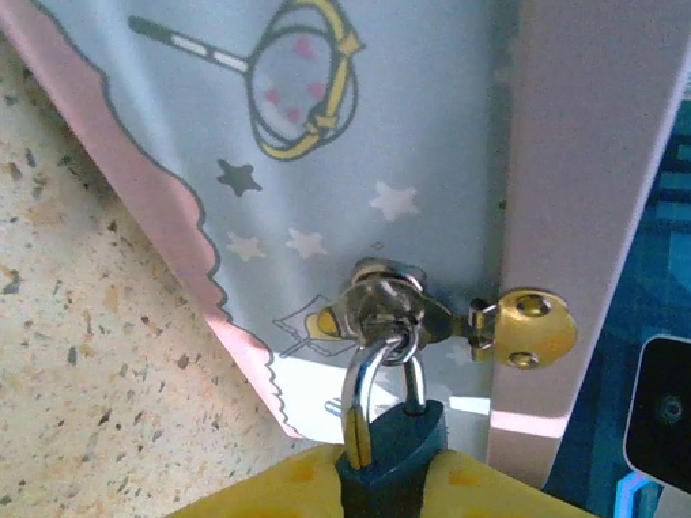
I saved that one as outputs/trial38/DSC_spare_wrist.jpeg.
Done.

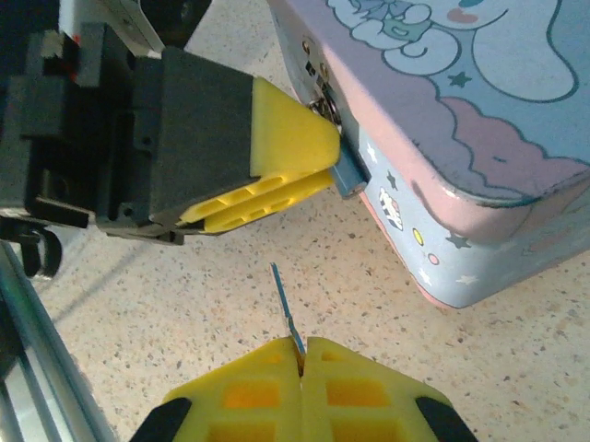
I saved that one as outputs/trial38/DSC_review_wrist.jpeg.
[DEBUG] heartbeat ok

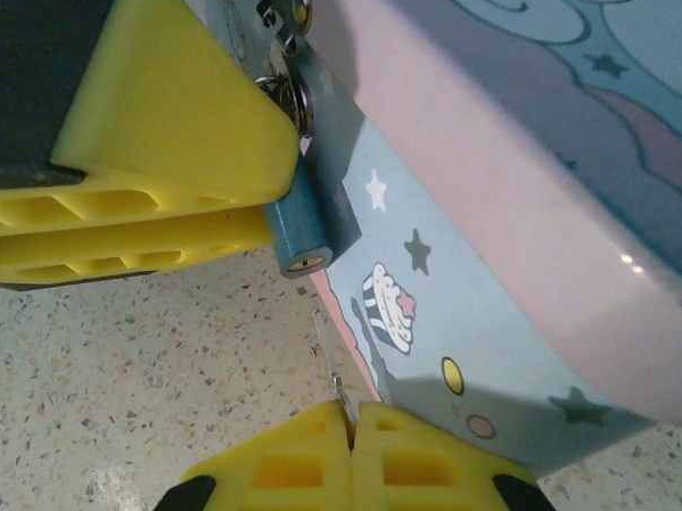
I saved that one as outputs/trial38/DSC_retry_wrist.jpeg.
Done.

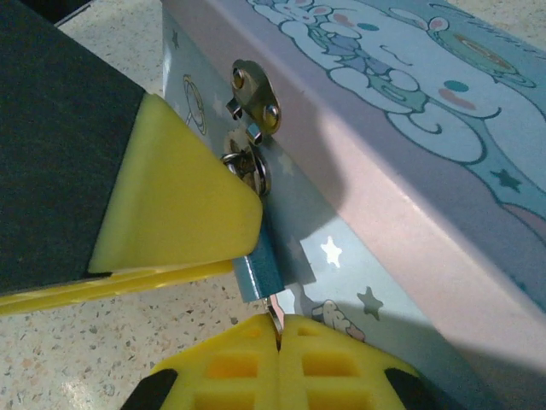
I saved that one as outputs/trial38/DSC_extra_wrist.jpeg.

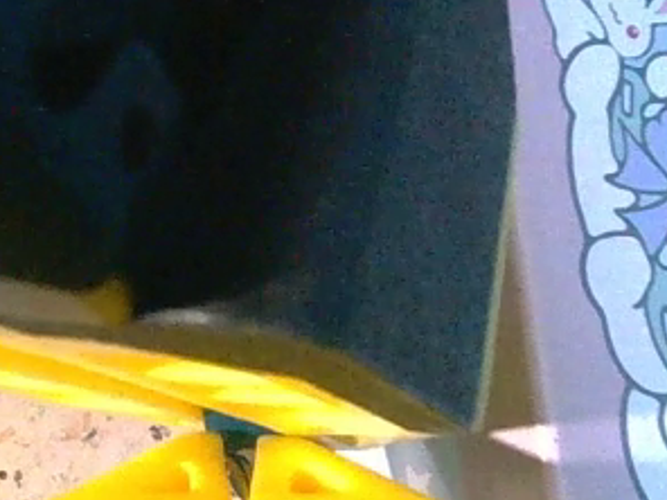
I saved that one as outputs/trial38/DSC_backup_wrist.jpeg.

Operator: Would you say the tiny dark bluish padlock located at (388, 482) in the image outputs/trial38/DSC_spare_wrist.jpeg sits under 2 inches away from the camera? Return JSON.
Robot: {"result": false}
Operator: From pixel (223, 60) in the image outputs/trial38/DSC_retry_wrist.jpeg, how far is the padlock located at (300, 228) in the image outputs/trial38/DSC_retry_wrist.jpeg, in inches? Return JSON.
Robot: {"result_in": 1.3}
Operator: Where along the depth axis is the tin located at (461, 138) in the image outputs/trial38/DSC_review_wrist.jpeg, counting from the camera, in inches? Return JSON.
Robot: {"result_in": 3.4}
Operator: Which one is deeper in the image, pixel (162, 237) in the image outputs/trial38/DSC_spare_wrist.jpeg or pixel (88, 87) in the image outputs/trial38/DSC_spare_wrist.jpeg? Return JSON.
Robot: {"result": "pixel (162, 237) in the image outputs/trial38/DSC_spare_wrist.jpeg"}
